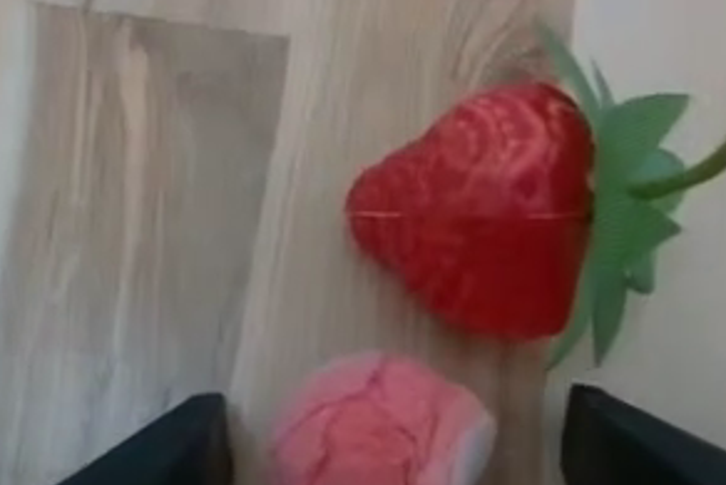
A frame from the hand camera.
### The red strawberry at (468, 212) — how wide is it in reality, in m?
Something like 0.027 metres.

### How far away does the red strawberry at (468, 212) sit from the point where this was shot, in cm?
Maybe 9.7 centimetres.

